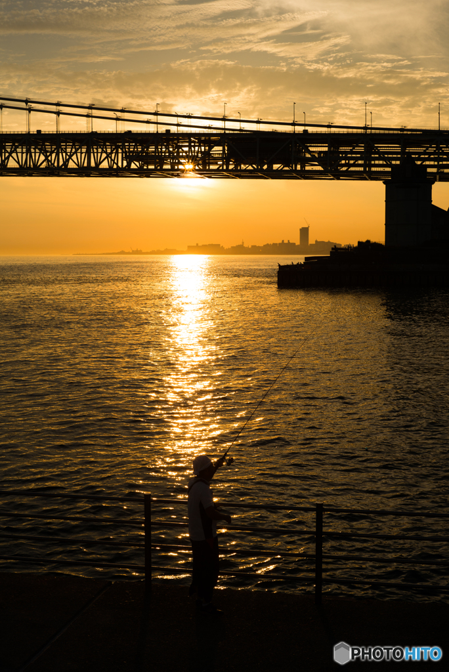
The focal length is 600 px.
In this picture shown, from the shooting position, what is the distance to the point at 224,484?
15.9m

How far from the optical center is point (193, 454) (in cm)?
1838

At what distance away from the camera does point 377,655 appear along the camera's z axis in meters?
5.61

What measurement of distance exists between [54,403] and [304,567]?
15494 millimetres

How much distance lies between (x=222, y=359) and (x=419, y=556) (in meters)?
24.9

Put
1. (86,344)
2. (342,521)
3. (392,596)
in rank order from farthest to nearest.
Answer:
1. (86,344)
2. (342,521)
3. (392,596)

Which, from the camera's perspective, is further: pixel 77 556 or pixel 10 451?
pixel 10 451

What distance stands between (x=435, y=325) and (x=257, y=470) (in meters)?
38.0

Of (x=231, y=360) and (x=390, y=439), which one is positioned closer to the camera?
(x=390, y=439)

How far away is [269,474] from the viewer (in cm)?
1642

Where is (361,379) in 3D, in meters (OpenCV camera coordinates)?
(6.67, 2.13, 29.20)

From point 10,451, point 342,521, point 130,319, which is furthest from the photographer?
point 130,319

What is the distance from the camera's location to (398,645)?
5730 mm

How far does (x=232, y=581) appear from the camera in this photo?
35.9ft

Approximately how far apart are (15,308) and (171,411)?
5276 centimetres

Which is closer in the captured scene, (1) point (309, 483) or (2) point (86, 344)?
(1) point (309, 483)

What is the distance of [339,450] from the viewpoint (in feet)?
60.8

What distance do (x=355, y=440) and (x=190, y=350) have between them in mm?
22214

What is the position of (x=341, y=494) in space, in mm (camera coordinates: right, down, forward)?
(2896, 3918, 14805)

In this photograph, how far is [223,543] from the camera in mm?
12633

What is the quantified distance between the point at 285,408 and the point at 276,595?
17544 millimetres

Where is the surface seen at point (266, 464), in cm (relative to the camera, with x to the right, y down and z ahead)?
(123, 372, 1736)

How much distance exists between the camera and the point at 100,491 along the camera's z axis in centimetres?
1509
